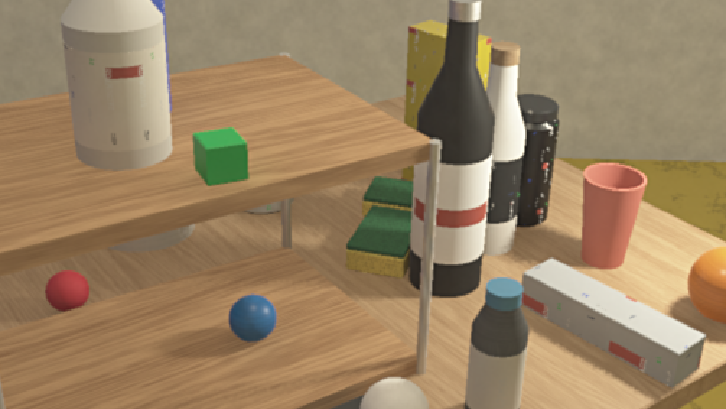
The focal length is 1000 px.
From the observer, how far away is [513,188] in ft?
3.52

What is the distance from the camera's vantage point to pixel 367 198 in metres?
1.16

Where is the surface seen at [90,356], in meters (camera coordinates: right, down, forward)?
(-0.238, 0.133, 0.899)

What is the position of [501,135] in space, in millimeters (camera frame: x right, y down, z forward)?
(145, -72, 1038)

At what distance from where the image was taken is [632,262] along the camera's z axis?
1.10m

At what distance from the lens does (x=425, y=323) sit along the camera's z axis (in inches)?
34.72

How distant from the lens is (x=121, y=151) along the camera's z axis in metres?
0.74

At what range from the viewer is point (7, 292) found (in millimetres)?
1018

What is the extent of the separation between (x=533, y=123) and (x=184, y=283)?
412 millimetres

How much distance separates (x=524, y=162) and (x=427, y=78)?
0.505 feet

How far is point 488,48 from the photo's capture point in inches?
44.86

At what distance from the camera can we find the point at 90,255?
1.08m

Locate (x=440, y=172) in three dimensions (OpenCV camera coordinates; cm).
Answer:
(7.5, -3.1, 96.2)

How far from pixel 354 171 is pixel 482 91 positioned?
0.23 m

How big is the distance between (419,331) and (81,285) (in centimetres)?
32.9

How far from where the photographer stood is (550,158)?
1.12 m
